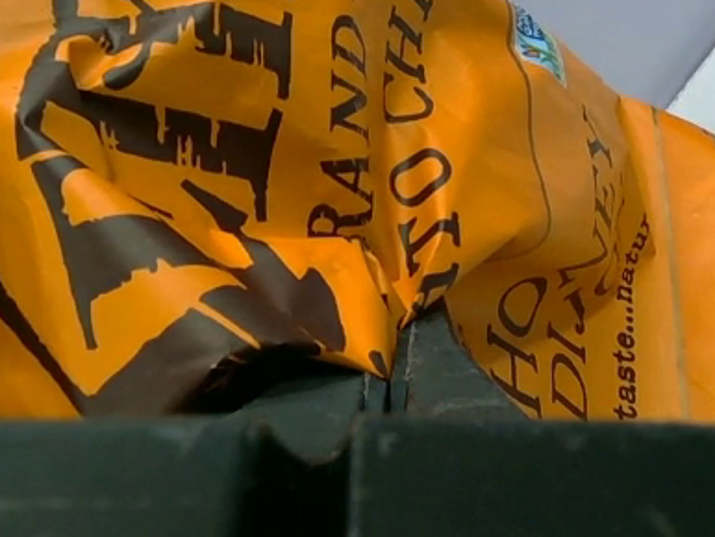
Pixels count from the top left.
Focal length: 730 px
distance camera to the point at (356, 328): 10.4 cm
the point at (417, 110) or the point at (249, 41) nearer camera: The point at (249, 41)
more remote of the point at (402, 369) and the point at (401, 99): The point at (401, 99)
